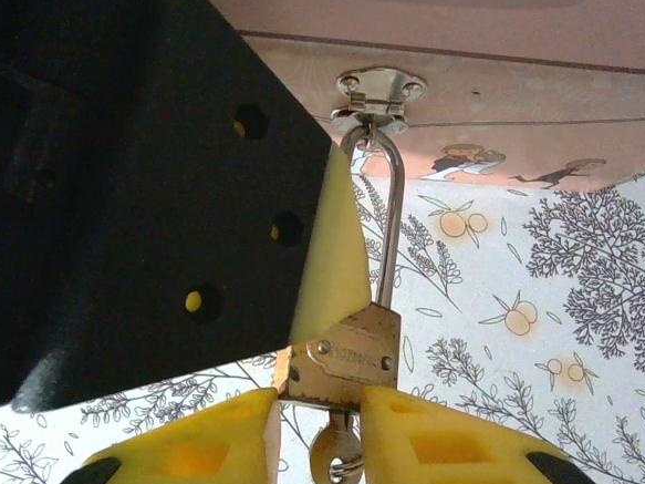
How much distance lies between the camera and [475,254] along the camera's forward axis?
7.18 inches

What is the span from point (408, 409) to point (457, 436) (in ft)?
0.034

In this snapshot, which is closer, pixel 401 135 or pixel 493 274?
pixel 401 135

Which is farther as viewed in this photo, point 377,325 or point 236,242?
point 377,325

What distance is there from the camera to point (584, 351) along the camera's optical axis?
0.584 feet

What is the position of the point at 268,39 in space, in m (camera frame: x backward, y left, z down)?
(-0.110, 0.014, -0.052)

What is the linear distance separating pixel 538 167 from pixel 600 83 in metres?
0.056

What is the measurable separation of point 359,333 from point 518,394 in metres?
0.109

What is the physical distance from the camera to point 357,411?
0.095 metres

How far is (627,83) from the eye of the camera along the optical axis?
4.51 inches

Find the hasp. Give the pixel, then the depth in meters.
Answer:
[378, 92], 0.126 meters

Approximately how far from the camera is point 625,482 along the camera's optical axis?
169 mm

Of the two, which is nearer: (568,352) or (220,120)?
(220,120)

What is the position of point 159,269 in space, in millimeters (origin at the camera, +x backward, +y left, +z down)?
(-55, 21, 4)

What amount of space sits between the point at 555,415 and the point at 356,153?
0.131 meters

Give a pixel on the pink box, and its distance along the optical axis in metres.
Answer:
(456, 89), 0.123 metres

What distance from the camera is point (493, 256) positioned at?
18.3cm

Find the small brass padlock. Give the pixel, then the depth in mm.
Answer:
[346,356], 95 mm

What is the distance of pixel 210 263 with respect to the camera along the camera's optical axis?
0.060 metres

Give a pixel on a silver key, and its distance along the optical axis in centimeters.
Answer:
(337, 463), 9.5 centimeters

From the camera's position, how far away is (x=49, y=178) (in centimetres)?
5.1
